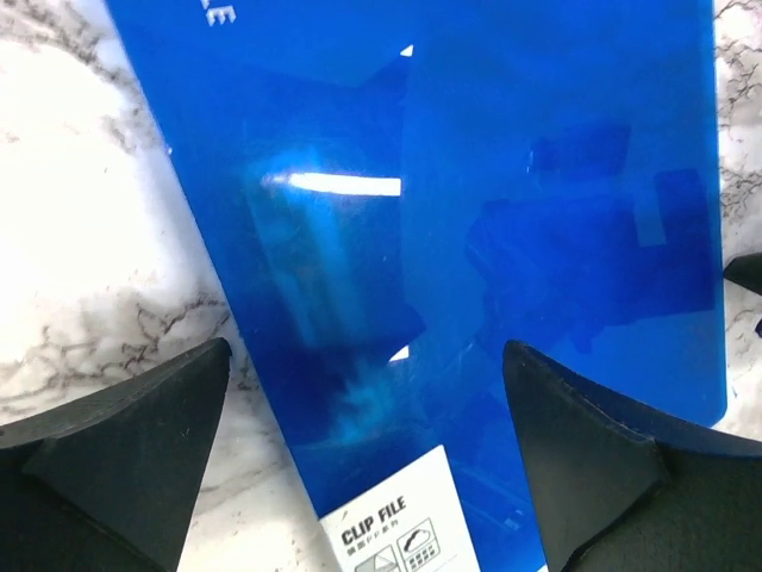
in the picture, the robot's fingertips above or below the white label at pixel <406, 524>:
above
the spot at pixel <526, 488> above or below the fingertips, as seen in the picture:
below
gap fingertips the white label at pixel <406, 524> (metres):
0.075
